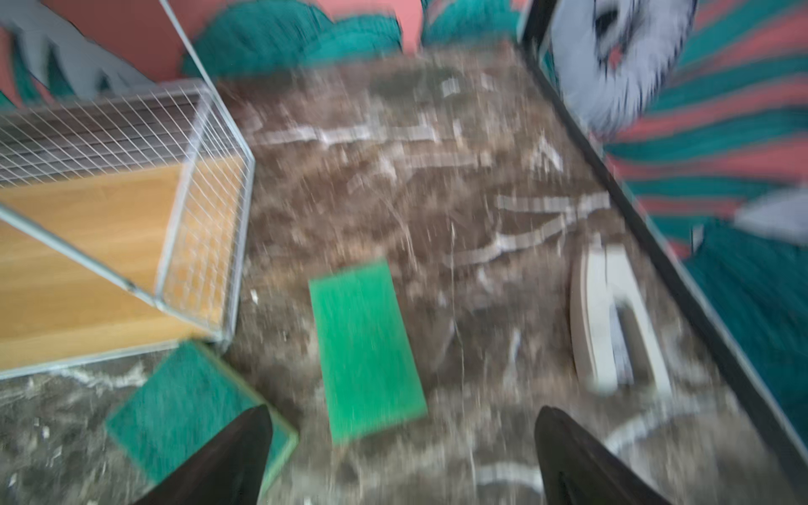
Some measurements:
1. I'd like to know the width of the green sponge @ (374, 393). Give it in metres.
around 0.069 m
